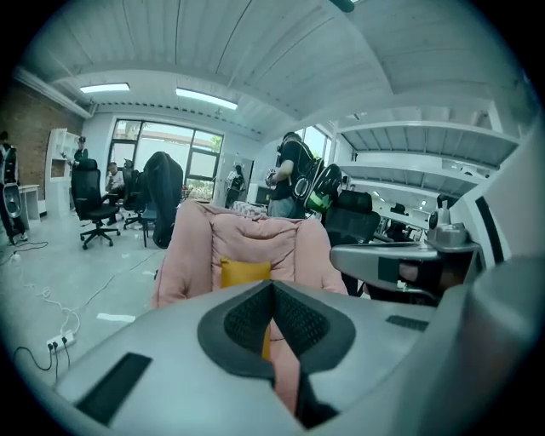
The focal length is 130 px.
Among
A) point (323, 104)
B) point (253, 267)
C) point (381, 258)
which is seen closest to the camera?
point (381, 258)

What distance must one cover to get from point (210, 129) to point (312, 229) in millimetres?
4229

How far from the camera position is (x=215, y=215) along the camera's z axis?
49.2 cm

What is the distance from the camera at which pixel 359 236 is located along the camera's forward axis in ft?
3.04

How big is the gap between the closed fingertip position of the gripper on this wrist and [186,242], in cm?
36.8

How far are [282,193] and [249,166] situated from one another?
3100mm

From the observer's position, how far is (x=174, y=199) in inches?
39.21

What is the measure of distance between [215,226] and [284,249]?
0.30 m

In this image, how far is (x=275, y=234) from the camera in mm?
540

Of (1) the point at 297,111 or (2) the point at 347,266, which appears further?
(1) the point at 297,111

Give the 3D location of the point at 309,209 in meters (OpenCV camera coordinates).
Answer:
(0.303, -0.069, 1.013)

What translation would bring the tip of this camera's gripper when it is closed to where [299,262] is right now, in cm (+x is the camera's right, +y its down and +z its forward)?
(10.5, 13.0, 40.1)

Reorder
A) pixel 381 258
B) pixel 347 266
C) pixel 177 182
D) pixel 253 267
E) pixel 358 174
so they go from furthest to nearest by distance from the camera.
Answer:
pixel 358 174 → pixel 177 182 → pixel 253 267 → pixel 347 266 → pixel 381 258

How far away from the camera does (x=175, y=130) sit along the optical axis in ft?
9.02

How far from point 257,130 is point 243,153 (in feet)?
2.96

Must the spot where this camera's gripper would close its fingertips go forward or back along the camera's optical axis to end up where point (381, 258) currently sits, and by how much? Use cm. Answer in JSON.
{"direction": "back", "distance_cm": 3.9}

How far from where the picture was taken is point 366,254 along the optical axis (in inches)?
3.15

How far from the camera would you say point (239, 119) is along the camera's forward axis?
311.9cm

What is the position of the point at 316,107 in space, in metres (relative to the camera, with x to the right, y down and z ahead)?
(0.910, -2.273, 2.085)

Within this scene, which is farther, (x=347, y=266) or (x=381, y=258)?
(x=347, y=266)

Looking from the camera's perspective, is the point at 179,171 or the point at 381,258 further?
the point at 179,171

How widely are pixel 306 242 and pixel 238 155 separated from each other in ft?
12.54

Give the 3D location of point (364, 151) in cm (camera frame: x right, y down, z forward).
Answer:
(128.6, -94.3, 145.7)

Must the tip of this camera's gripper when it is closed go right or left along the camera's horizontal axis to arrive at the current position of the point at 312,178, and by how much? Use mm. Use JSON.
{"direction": "right", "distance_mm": 301}

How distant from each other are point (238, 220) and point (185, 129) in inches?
166.96

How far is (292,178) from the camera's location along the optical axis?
3.427 ft

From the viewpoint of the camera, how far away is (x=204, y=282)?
365 mm
